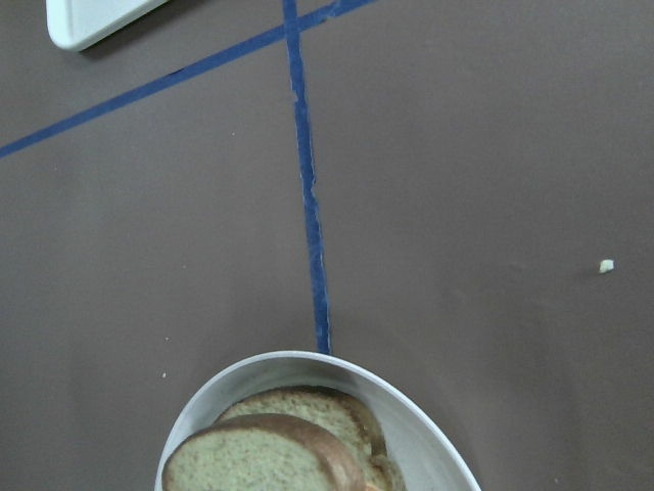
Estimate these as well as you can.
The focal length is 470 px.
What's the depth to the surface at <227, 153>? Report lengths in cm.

31.4

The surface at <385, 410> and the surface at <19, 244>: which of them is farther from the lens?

surface at <19, 244>

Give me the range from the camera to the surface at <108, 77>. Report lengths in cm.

37.2

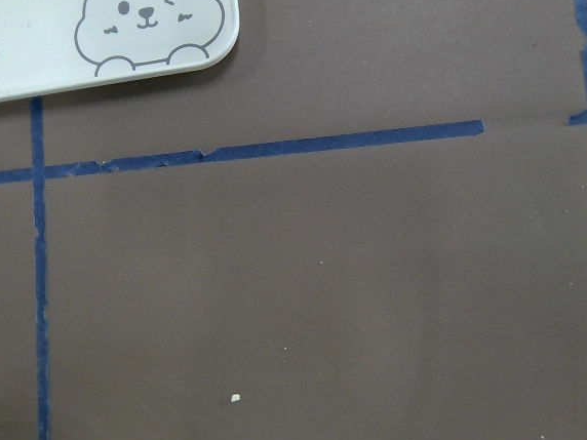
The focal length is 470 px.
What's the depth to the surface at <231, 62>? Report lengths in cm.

35.0

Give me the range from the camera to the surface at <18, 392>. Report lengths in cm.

35.0

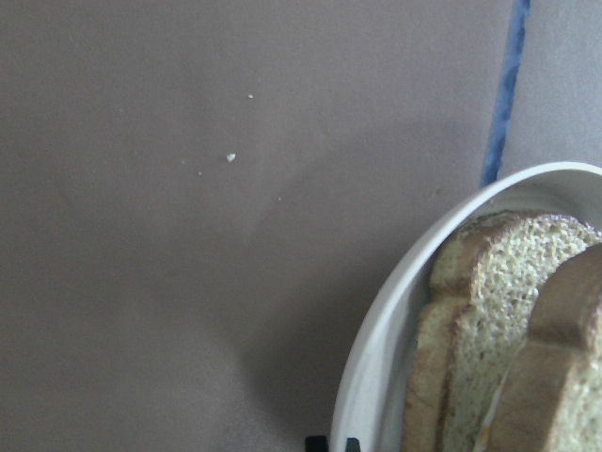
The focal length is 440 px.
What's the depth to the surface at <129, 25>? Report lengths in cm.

15.4

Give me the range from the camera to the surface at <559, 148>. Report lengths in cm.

22.1

